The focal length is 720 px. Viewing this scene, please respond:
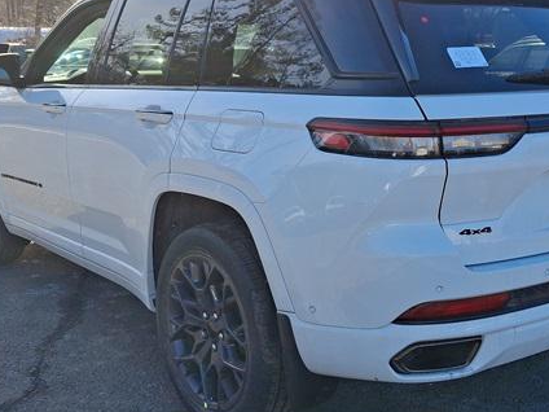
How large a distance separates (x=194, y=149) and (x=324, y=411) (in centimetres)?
128

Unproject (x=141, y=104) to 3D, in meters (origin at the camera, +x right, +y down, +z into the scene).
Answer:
(-0.60, -0.46, 3.28)

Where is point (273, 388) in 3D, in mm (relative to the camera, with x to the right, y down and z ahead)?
(-1, 681, 2718)

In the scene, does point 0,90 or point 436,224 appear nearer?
point 436,224

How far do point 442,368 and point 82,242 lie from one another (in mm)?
2255

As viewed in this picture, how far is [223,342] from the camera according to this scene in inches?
115

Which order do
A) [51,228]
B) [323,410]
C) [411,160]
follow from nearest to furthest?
[411,160], [323,410], [51,228]

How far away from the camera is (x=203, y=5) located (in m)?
3.19

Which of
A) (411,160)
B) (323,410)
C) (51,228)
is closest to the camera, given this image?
(411,160)

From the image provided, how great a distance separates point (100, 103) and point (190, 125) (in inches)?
33.6

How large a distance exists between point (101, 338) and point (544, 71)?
268 cm

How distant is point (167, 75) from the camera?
3.27 meters

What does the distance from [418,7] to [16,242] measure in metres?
3.62

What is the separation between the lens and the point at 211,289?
2.95 m

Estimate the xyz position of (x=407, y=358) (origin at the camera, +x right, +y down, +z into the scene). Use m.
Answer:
(0.44, 0.51, 2.39)

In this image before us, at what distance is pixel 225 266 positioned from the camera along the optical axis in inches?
109

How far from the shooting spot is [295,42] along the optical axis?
2.66 meters

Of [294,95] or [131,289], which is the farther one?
[131,289]

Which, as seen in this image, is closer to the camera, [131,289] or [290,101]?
[290,101]

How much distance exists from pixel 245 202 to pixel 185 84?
771mm

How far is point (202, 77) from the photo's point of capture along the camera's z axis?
306 centimetres

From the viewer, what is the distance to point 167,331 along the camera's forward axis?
10.6ft

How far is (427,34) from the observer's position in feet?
8.09
